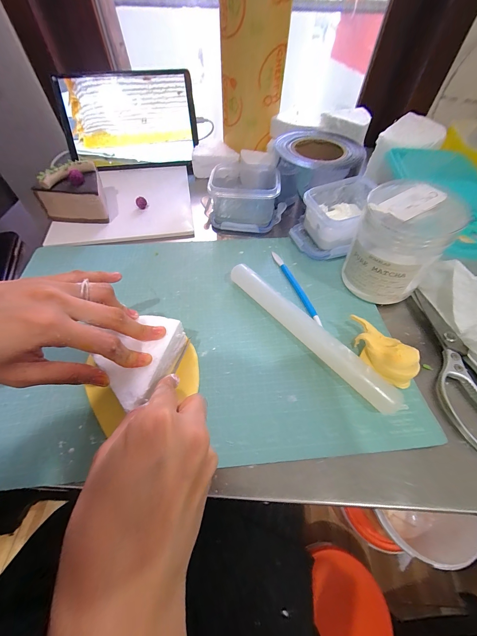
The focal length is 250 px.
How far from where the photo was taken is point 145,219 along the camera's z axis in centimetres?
39.9

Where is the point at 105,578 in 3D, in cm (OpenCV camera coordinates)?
(-5.4, 10.5, 10.1)

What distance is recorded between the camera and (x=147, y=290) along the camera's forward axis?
1.040 feet

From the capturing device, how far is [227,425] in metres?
0.23

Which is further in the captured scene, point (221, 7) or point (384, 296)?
point (221, 7)

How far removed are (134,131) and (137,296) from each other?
0.37 m

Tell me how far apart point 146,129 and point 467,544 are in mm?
1013

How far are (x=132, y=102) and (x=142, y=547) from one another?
2.043ft

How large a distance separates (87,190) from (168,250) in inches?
5.47

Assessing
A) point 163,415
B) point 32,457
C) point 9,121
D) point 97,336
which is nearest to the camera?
point 163,415

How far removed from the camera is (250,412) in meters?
0.24

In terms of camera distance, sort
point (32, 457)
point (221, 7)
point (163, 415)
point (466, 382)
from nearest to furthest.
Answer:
point (163, 415) < point (32, 457) < point (466, 382) < point (221, 7)

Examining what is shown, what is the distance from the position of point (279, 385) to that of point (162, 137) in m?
0.50

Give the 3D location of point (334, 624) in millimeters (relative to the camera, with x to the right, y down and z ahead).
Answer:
(202, 649, 530)

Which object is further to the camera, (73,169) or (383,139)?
(383,139)

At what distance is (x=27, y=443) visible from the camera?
21.8 cm

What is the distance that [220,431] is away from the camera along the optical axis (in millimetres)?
227

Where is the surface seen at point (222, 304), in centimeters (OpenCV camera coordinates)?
(-2.0, -1.6, 31.3)

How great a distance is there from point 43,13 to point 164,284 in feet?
2.77

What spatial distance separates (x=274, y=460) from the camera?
0.21 m

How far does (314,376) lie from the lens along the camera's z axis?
0.848 ft

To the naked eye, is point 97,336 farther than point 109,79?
No

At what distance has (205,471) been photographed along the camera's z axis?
137 millimetres
